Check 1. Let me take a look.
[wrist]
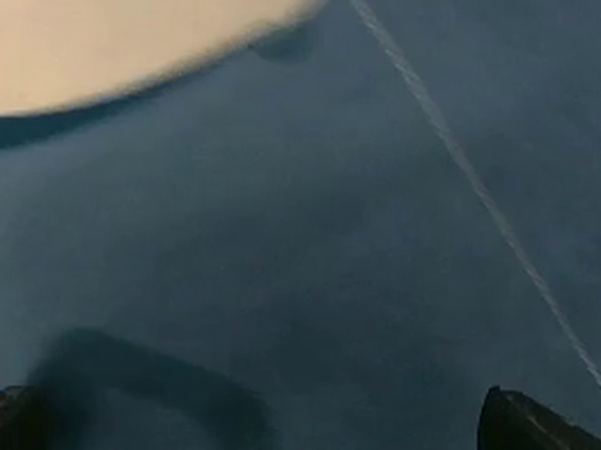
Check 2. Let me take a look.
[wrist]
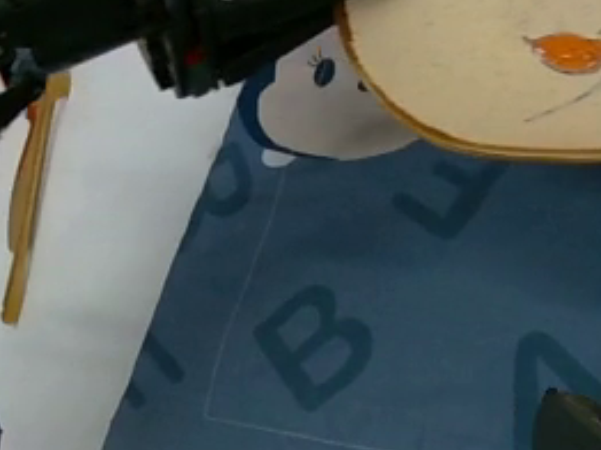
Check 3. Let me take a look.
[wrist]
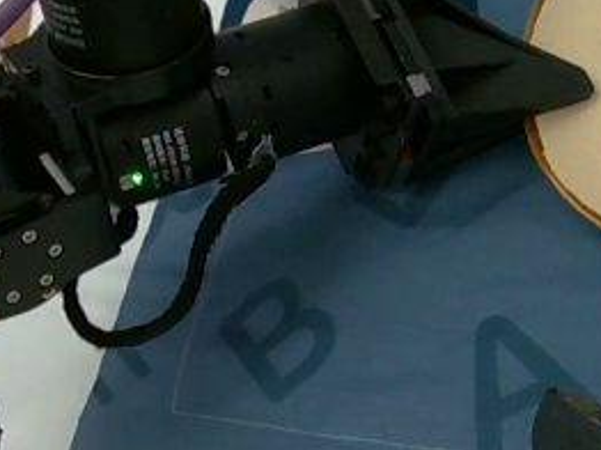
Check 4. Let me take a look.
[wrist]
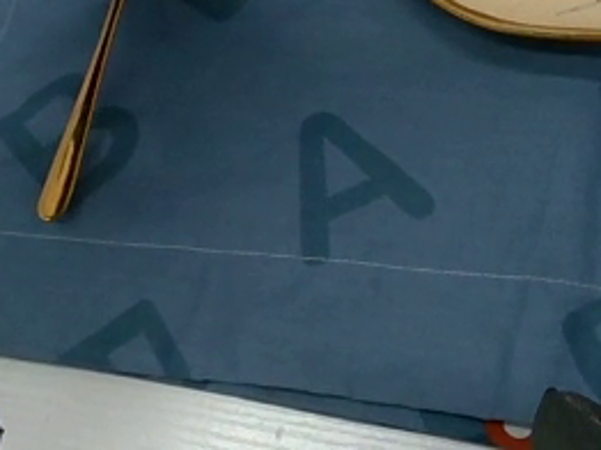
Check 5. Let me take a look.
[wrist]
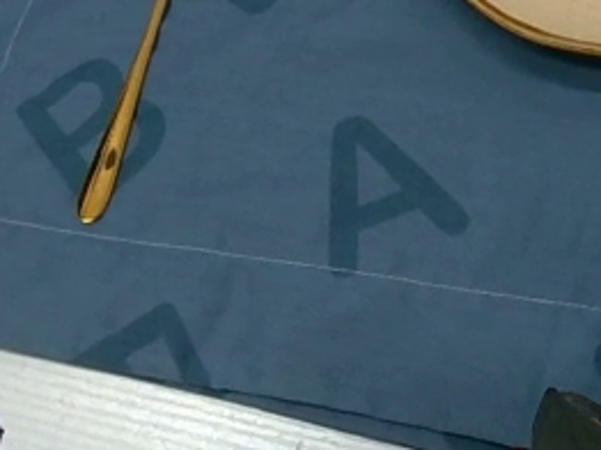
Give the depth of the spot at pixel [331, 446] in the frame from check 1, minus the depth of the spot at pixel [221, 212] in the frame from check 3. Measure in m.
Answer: -0.220 m
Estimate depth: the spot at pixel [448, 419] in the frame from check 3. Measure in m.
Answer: 0.368 m
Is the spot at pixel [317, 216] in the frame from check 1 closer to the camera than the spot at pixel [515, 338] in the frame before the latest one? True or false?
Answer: true
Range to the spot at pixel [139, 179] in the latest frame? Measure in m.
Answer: 0.336 m
